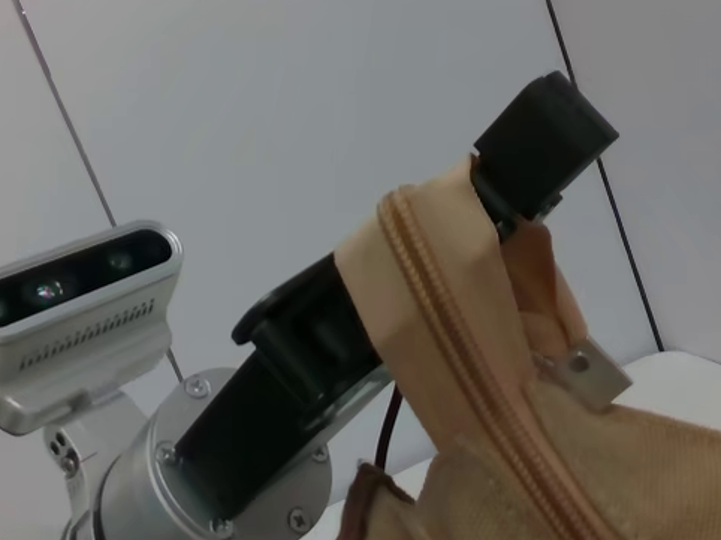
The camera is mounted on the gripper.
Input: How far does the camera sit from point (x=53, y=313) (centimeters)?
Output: 24.8 cm
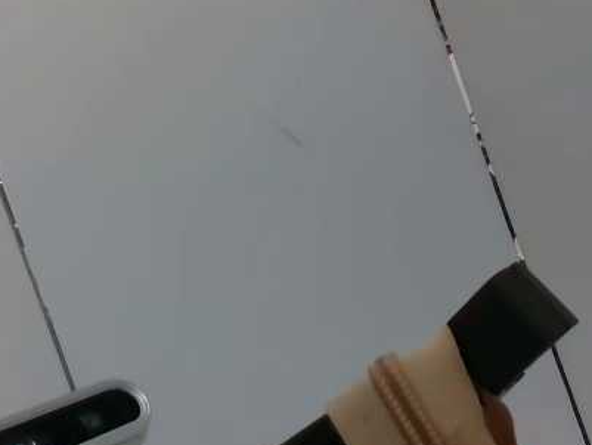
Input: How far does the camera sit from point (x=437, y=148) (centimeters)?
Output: 80.6 cm
